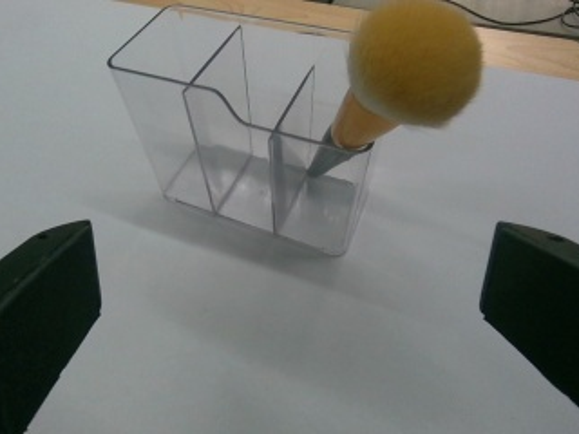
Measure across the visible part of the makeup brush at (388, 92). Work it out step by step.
Real size ≈ 2.7 cm
Edges: (350, 80), (454, 115)
Size in the image = √((454 − 350)² + (115 − 80)²) = 110 px
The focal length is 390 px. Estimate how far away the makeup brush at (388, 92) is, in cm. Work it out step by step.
Distance = focal length × real size / size in the image = 390 × 2.7 / 110 = 9.6 cm
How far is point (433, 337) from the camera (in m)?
0.20
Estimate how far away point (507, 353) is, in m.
0.19
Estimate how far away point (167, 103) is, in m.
0.18
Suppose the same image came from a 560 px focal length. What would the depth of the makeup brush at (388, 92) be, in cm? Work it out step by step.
Distance = focal length × real size / size in the image = 560 × 2.7 / 110 = 13.7 cm
